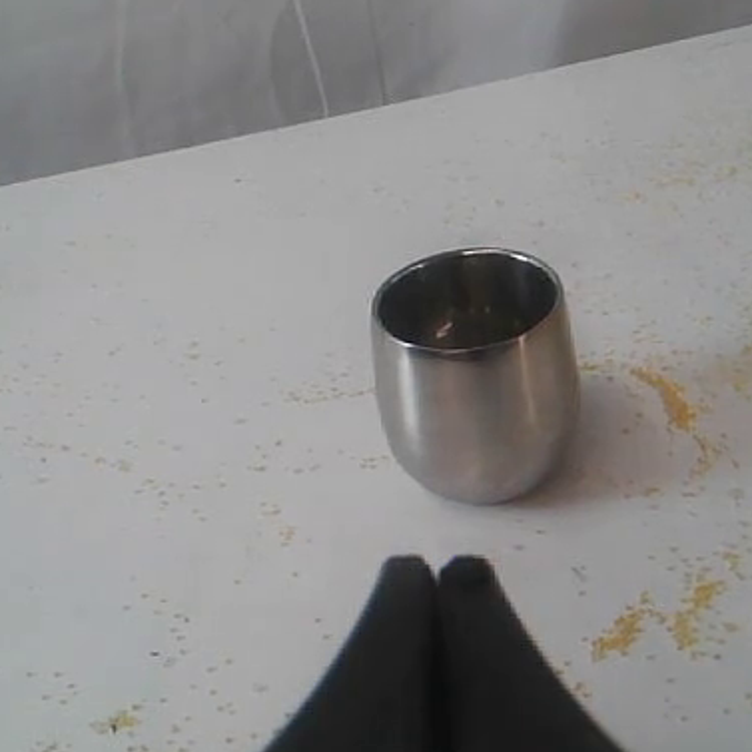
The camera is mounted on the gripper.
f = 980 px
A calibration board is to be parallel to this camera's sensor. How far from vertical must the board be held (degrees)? 35°
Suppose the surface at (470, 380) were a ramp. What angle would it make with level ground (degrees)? 86°
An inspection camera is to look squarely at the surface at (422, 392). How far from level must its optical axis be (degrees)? 3°
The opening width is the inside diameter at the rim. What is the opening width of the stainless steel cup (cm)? 6.2cm
